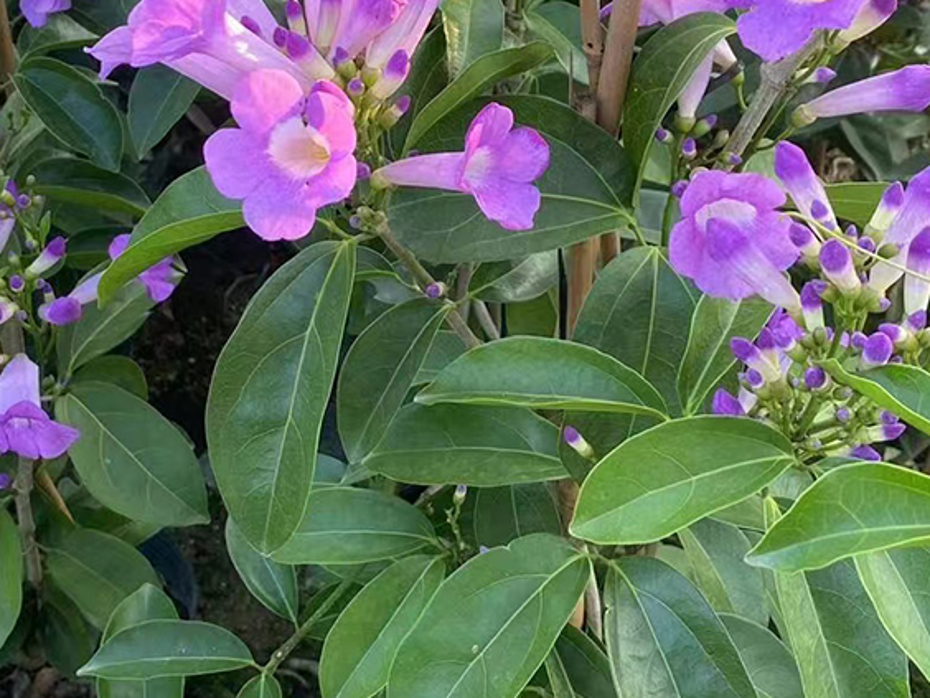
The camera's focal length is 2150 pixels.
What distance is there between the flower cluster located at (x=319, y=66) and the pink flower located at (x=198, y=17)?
approximately 4.6 centimetres
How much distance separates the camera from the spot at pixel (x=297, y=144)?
approximately 65.1 centimetres
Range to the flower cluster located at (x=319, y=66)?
approximately 68.7 centimetres
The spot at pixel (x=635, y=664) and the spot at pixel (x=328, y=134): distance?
approximately 21.6 centimetres
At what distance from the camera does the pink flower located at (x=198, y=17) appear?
approximately 66.1 centimetres
